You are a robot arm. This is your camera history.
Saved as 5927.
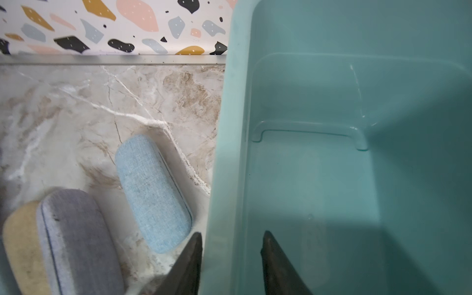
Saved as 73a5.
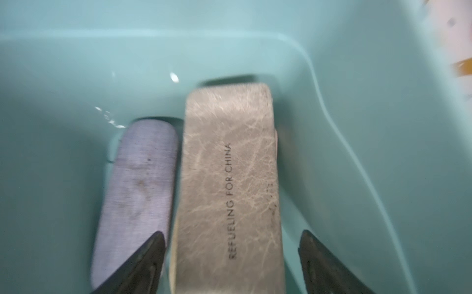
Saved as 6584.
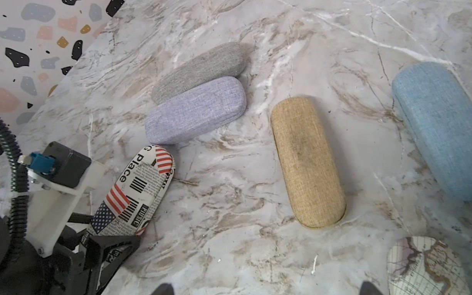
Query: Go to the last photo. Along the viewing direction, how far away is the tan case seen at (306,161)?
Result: Around 28.2 centimetres.
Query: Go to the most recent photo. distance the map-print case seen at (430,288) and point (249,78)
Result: Approximately 33.3 centimetres.
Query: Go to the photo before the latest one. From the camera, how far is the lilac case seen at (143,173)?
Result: Maybe 16.0 centimetres.
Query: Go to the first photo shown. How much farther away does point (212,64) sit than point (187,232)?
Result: By about 10.6 centimetres.
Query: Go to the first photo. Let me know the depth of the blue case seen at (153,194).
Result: Somewhere near 21.3 centimetres.
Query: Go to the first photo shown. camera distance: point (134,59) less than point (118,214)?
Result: No
